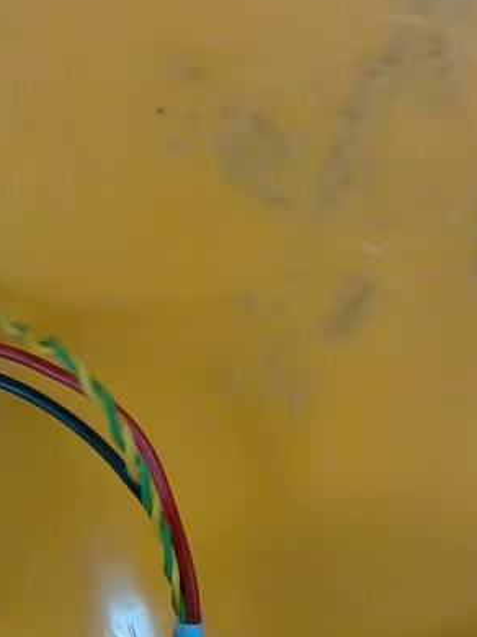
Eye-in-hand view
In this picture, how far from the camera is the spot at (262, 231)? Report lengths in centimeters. approximately 10.1 cm
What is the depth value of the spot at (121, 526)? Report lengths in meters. approximately 0.111 m
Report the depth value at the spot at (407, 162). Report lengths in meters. approximately 0.101 m
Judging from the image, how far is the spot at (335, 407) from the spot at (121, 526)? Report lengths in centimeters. approximately 4.3 cm
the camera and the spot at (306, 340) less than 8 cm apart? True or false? false
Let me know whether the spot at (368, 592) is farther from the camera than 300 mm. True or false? false
